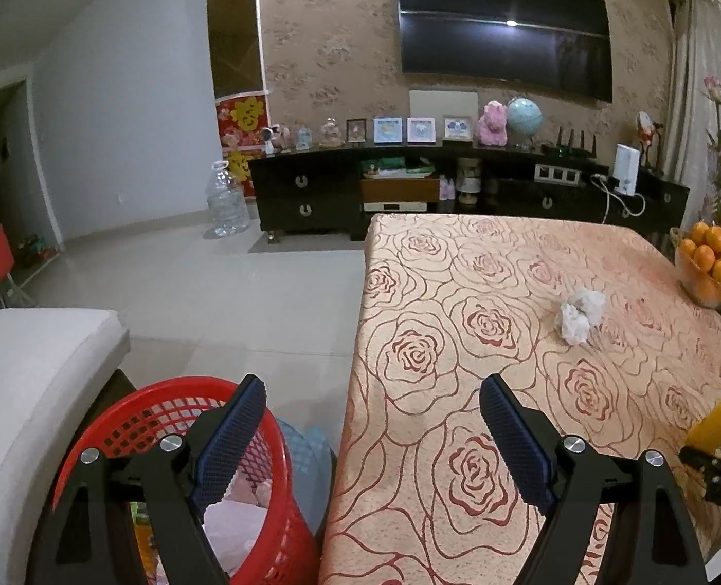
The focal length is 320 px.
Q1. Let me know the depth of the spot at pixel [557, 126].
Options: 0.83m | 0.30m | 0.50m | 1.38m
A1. 1.38m

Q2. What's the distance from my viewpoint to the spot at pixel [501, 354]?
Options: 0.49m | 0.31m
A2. 0.31m

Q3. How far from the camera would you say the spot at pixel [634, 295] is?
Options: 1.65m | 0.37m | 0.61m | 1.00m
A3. 0.37m

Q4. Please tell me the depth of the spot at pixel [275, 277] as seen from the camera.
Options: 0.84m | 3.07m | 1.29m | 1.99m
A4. 1.29m

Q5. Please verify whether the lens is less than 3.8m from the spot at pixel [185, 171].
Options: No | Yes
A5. Yes

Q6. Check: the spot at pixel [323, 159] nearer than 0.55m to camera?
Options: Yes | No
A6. No

